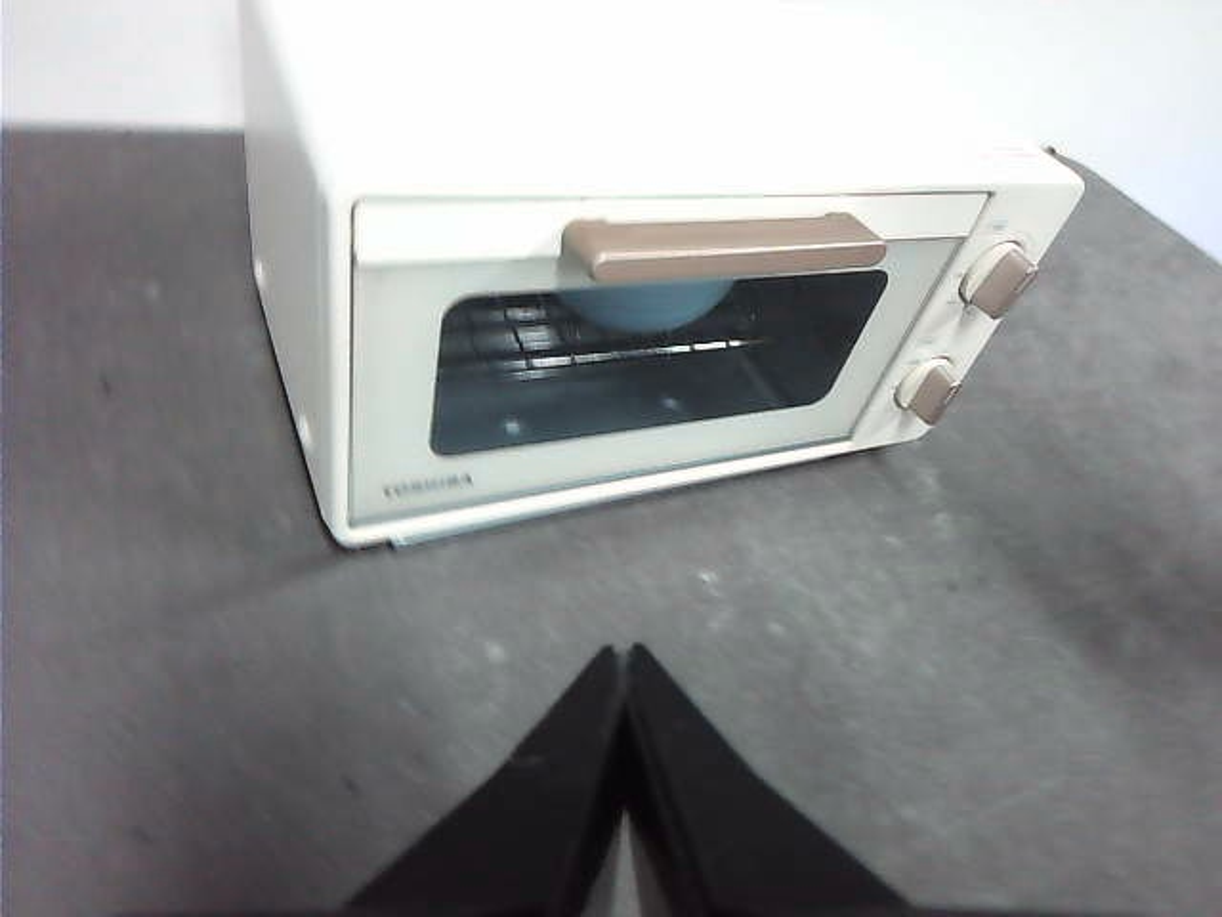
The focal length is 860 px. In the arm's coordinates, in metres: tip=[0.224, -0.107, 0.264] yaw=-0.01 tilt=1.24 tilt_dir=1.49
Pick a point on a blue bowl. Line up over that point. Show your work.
Blue bowl: pixel (648, 302)
Where the gripper would land: below the image
Gap right in the image ~ 0.031 m
Gap up in the image ~ 0.280 m
Image right, in the arm's axes = (cos(yaw), sin(yaw)) = (cos(-0.01), sin(-0.01)) = (1.000, -0.010)
Image up, in the arm's axes = (-sin(yaw), cos(yaw)) = (0.010, 1.000)
Move = gap right * image right + gap up * image up = 0.031 * (1.000, -0.010) + 0.280 * (0.010, 1.000) = (0.034, 0.280) m
Target = tip + move = (0.224, -0.107) + (0.034, 0.280) = (0.258, 0.173) m
Distance to move = sqrt(0.034**2 + 0.280**2) = 0.282 m
Lined up to begin with (within 0.02 m)? 0.282 >= 0.02, so no
